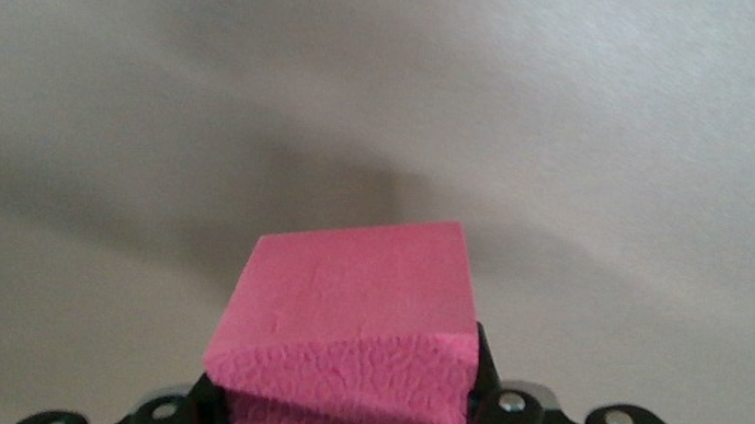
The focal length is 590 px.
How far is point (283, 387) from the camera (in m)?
0.118
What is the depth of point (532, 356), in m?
0.227
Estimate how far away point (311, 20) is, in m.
0.204
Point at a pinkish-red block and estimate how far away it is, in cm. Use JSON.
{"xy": [342, 350], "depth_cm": 11.6}
